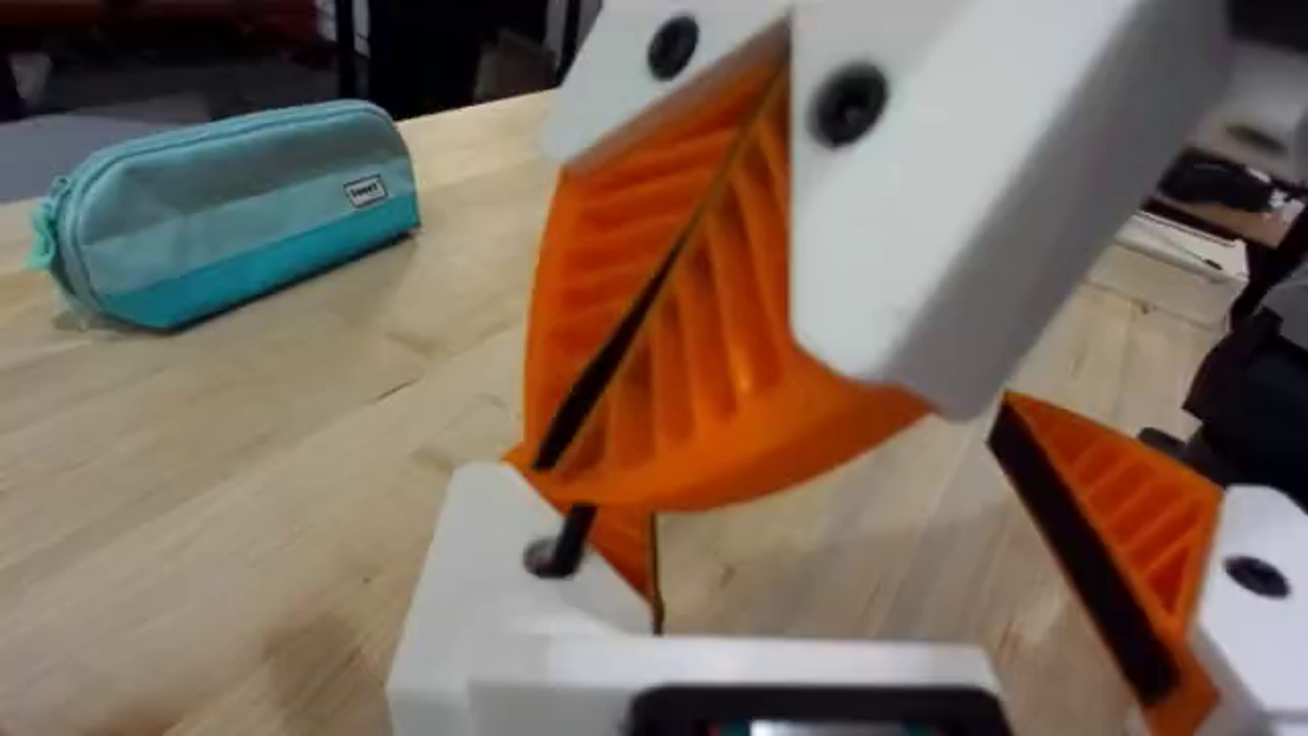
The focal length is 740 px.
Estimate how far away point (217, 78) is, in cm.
275.9
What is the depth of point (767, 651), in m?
0.094
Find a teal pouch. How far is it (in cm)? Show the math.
Position in the image: (221, 205)
Edges: (42, 266), (409, 161)
Size in the image = √((409 - 42)² + (266 - 161)²) = 382 px
Physical size ≈ 21.7 cm
Distance from the camera = focal length × physical size / size in the image = 740 × 21.7 / 382 = 42.0 cm
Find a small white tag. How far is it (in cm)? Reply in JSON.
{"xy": [366, 193], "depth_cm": 49.3}
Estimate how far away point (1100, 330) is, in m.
0.632
